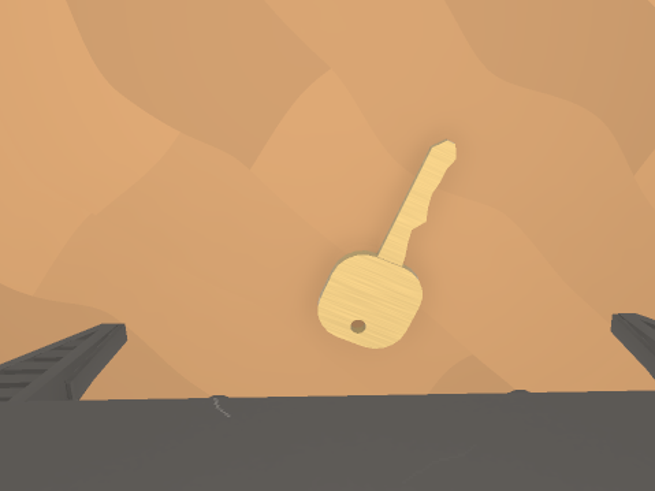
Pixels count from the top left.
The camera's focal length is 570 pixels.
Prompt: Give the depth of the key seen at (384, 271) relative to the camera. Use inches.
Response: 5.6 inches

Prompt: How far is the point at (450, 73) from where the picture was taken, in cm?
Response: 12.6 centimetres

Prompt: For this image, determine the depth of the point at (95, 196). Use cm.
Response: 13.7 centimetres

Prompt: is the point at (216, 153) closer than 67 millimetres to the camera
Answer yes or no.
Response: No

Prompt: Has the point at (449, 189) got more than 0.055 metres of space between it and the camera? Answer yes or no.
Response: Yes

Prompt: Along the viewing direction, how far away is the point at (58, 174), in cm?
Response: 13.5 centimetres

